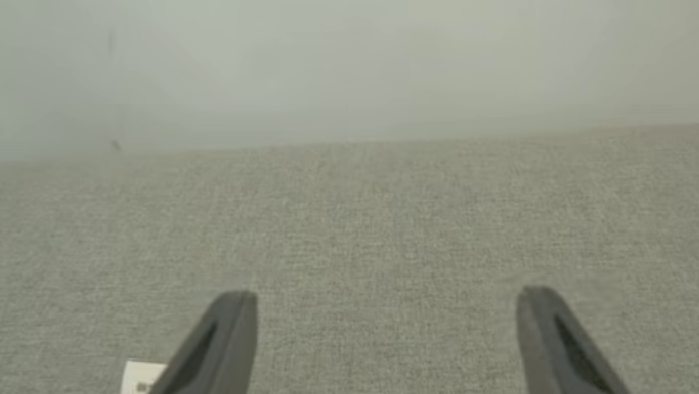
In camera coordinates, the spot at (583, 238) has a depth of 27 cm.
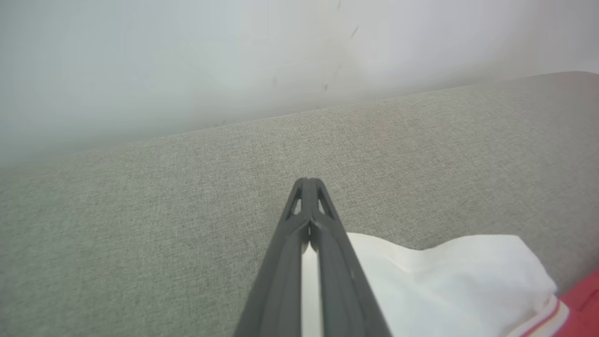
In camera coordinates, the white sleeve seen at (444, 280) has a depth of 13 cm.
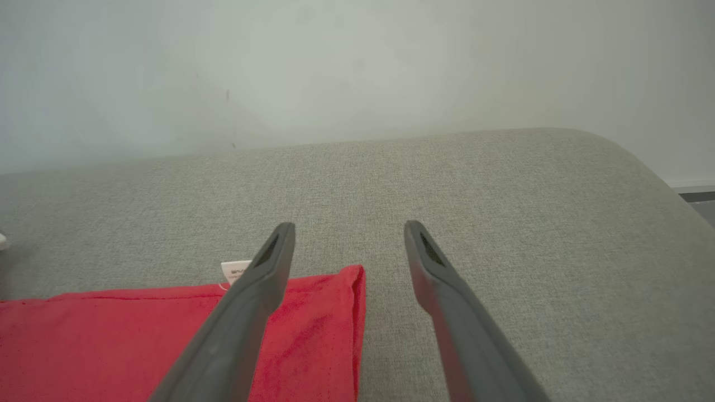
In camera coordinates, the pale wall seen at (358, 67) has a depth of 40 cm.
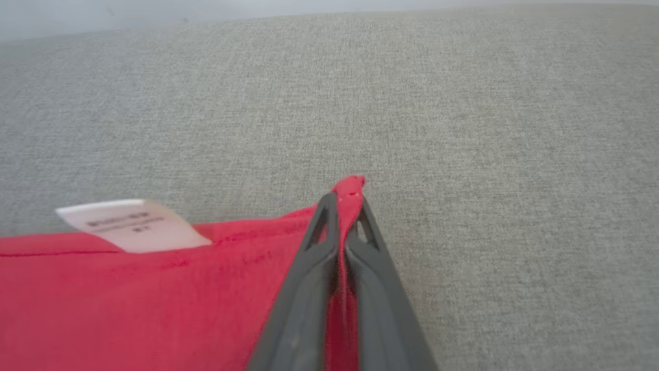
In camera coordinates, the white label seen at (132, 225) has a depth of 10 cm.
